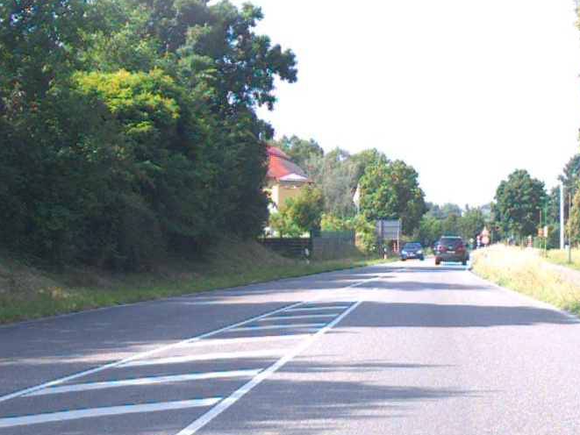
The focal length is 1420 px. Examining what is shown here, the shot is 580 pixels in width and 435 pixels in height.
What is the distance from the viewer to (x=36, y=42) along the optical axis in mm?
41331

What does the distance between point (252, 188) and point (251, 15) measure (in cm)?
805

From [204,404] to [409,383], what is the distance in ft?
9.32

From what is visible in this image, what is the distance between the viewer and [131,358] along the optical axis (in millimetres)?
18696

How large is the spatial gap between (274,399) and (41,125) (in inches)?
1156

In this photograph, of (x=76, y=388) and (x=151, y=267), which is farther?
(x=151, y=267)

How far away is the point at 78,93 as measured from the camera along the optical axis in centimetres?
5035

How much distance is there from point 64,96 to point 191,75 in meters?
16.5

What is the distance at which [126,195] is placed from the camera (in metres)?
46.2

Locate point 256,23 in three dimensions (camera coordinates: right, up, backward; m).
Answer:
(-1.58, 8.91, -68.61)

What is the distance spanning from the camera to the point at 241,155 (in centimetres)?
7020

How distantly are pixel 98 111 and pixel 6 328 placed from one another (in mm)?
16764

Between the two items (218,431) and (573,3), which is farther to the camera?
(573,3)

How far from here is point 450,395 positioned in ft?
46.6

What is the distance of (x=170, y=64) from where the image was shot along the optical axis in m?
60.0

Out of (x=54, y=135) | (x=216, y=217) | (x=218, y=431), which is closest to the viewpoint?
(x=218, y=431)

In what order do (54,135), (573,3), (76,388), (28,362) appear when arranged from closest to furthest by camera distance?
(76,388)
(28,362)
(54,135)
(573,3)

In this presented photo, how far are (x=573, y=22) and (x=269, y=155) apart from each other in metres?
16.5

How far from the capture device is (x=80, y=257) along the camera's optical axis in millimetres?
44671

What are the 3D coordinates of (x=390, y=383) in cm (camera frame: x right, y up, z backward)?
(109, -172, -1533)

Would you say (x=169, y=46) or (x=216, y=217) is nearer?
(x=216, y=217)

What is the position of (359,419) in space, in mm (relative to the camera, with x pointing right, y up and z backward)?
(600, -1673, -12294)

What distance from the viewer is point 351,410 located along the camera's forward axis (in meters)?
13.0
